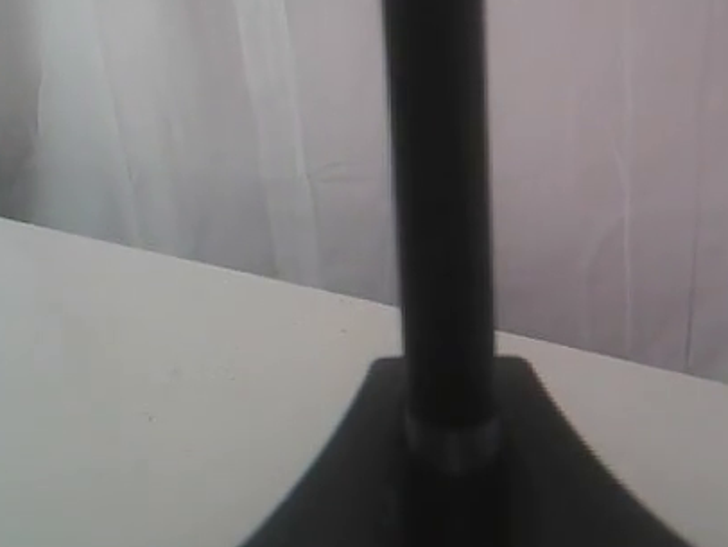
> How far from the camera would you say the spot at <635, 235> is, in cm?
68.5 cm
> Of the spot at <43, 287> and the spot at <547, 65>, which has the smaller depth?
the spot at <547, 65>
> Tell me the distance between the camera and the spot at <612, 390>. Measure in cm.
58.9 cm
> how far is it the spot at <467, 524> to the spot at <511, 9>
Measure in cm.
62.3 cm
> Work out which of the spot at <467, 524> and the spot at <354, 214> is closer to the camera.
the spot at <467, 524>
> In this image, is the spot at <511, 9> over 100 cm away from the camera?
no
